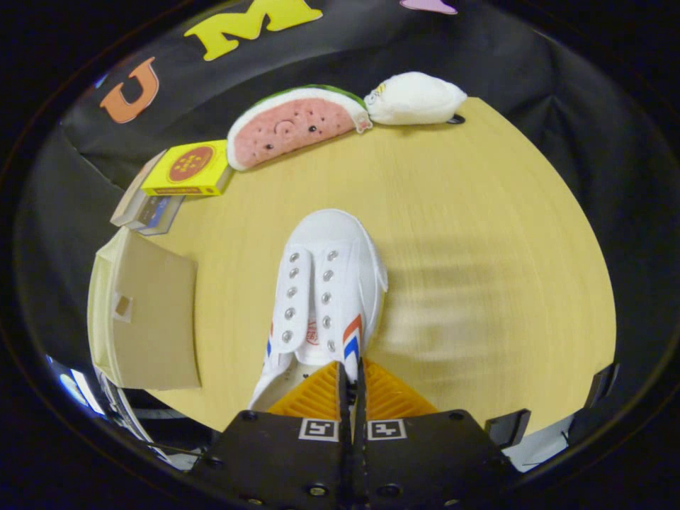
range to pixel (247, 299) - 30.4 centimetres
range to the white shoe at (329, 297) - 15.0 centimetres
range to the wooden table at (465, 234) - 24.4 centimetres
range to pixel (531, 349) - 16.1 centimetres
